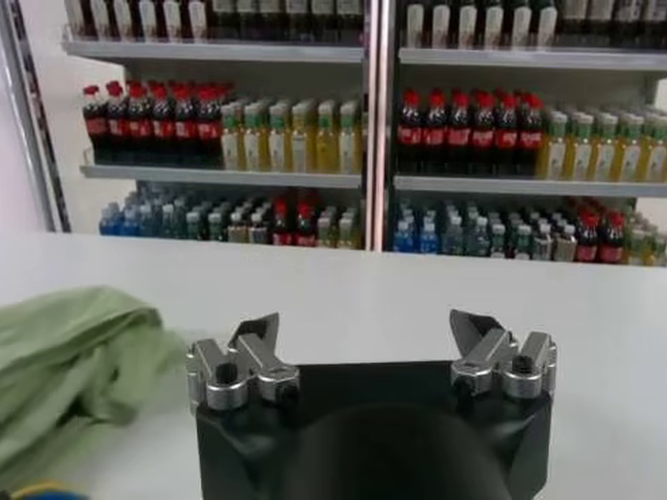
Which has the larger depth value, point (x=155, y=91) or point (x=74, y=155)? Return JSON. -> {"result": "point (x=74, y=155)"}
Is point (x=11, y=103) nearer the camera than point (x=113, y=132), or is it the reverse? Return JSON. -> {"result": "point (x=113, y=132)"}
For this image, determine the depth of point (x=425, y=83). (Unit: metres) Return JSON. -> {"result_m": 1.48}
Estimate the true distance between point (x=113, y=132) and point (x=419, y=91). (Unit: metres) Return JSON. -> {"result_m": 0.98}
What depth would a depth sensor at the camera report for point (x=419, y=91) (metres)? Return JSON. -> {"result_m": 1.49}
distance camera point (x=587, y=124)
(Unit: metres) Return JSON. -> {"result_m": 1.20}
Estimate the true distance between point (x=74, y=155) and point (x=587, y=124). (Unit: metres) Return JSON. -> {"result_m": 2.22}
